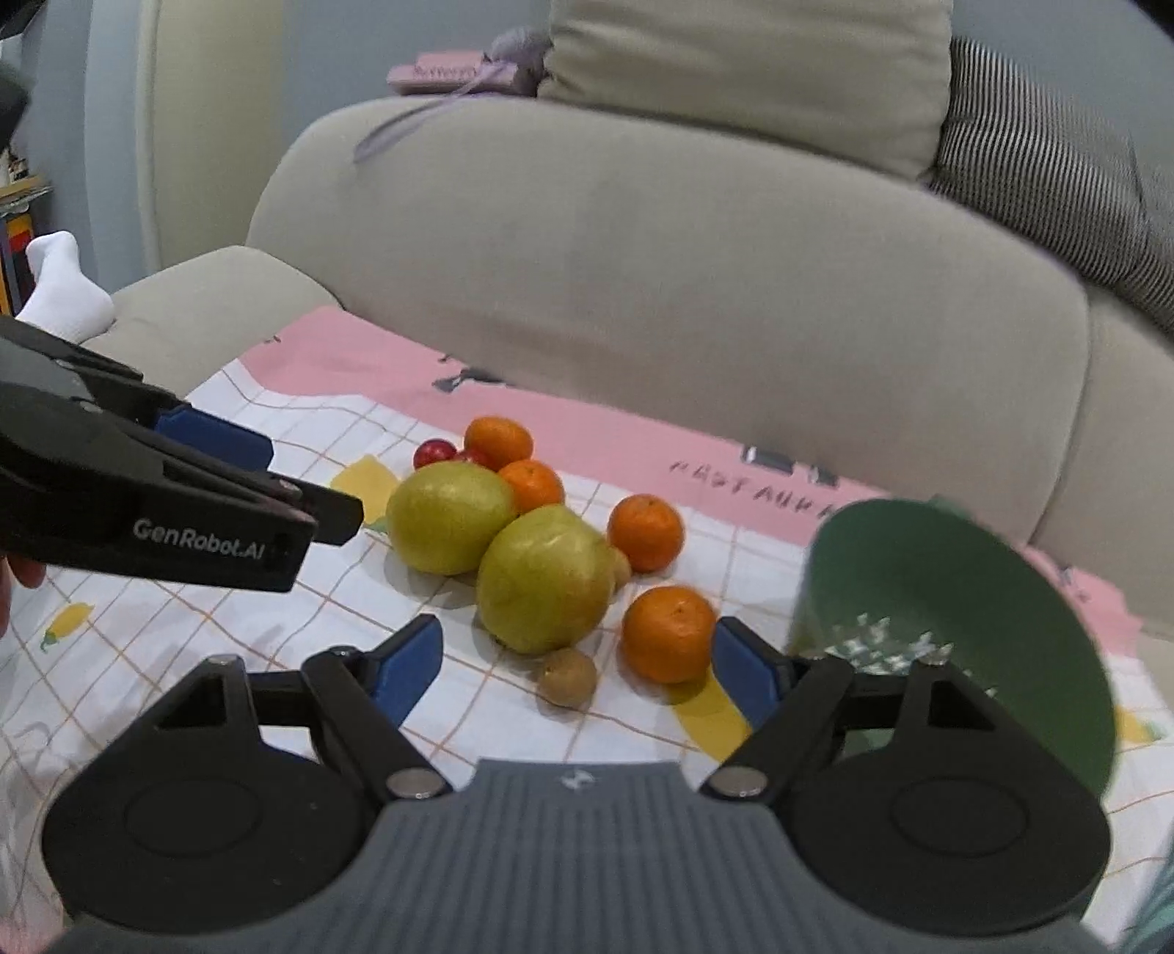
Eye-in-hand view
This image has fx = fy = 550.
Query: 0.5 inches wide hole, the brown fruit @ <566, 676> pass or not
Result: no
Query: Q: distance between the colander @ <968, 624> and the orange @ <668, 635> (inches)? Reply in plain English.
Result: The vector from the colander @ <968, 624> to the orange @ <668, 635> has a length of 7.4 inches.
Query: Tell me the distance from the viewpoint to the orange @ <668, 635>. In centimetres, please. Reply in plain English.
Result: The estimated depth of the orange @ <668, 635> from the camera is 23.9 centimetres.
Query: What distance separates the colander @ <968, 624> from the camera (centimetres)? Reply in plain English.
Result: The depth of the colander @ <968, 624> is 25.6 centimetres.
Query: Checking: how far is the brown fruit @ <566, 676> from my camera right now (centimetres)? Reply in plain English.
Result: In camera coordinates, the brown fruit @ <566, 676> has a depth of 23.1 centimetres.
